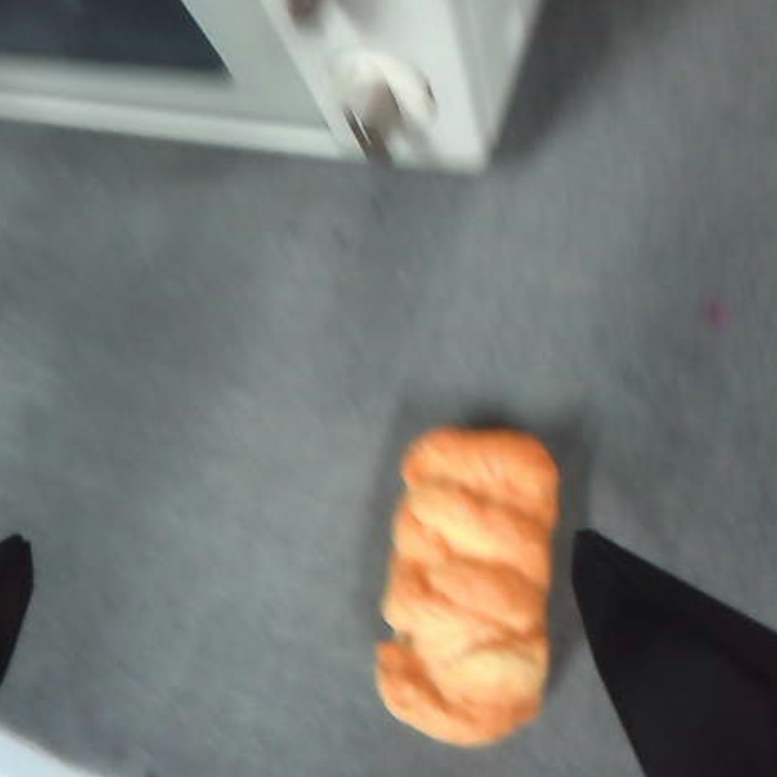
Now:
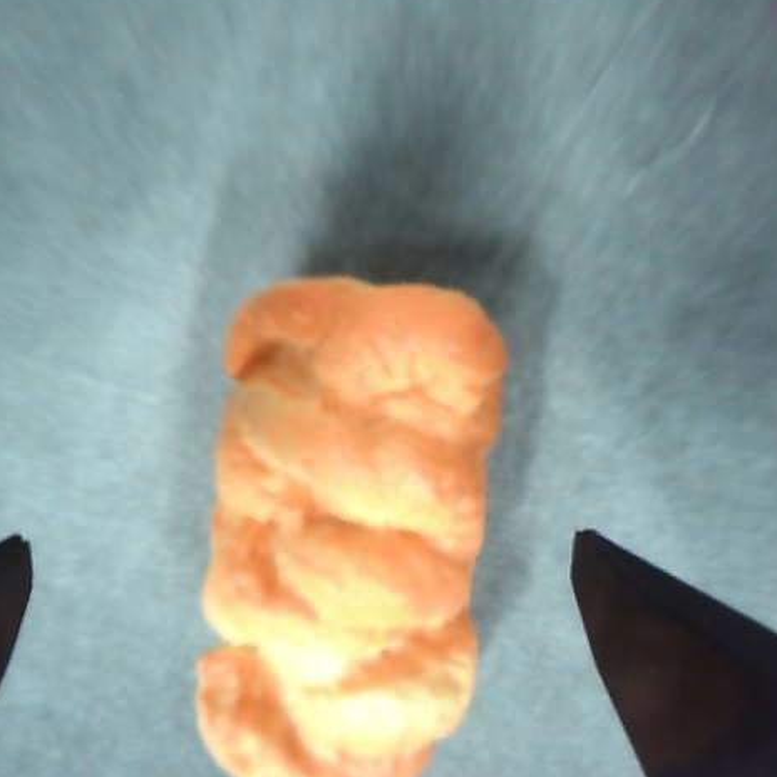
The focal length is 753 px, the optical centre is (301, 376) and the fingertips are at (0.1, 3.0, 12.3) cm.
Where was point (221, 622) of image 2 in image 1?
[395, 617]
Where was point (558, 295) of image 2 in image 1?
[593, 456]
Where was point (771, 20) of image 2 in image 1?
[700, 322]
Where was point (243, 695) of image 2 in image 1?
[405, 666]
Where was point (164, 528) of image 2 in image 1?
[352, 600]
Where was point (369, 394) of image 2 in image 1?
[482, 484]
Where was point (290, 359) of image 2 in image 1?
[439, 468]
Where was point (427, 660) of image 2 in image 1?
[517, 642]
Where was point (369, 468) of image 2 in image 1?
[482, 522]
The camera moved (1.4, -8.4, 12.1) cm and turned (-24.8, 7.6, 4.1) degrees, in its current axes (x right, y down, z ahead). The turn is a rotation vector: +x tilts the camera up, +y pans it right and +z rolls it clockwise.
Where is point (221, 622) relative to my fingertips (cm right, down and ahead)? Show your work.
In image 1: (395, 617)
Lens distortion: small
With the camera's turn undone = (395, 617) rotated by (24.8, -7.6, -4.1) degrees = (296, 279)
Shift in y = 279 - 622 = -343 px
Pixels from centre = 279 - 376 = -97 px
Depth = (focal length * move down - pixels from centre * move ahead) / shift = (753 * (-8.4) - (-97) * 12.1) / (-343) = (-6325.2 - (-1173.7)) / (-343) = -5151.5 / (-343) = 15.0 cm
Right of the camera = (x - centre x) * depth / focal length = (221 - 301) * 15.0 / 753 = -1.6 cm
Down from the camera = (y - centre y) * depth / focal length = (622 - 376) * 15.0 / 753 = 4.9 cm
From the fingertips = (right, down, depth) - fingertips = (-1.6, 4.9, 15.0) - (0.1, 3.0, 12.3) = (-1.7, 1.9, 2.7) cm
If I closed now, would that point be between the fingertips? no
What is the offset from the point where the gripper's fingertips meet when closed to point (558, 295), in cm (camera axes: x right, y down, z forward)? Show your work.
In image 1: (593, 456)
Lens distortion: small
With the camera's turn undone = (593, 456) rotated by (24.8, -7.6, -4.1) degrees = (487, 106)
Shift in y = 106 - 295 = -189 px
Pixels from centre = 106 - 376 = -270 px
Depth = (focal length * move down - pixels from centre * move ahead) / shift = (753 * (-8.4) - (-270) * 12.1) / (-189) = (-6325.2 - (-3267)) / (-189) = -3058.2 / (-189) = 16.2 cm
Right of the camera = (x - centre x) * depth / focal length = (558 - 301) * 16.2 / 753 = 5.5 cm
Down from the camera = (y - centre y) * depth / focal length = (295 - 376) * 16.2 / 753 = -1.7 cm
From the fingertips = (right, down, depth) - fingertips = (5.5, -1.7, 16.2) - (0.1, 3.0, 12.3) = (5.4, -4.7, 3.9) cm
If I closed now, would that point be between the fingertips? no
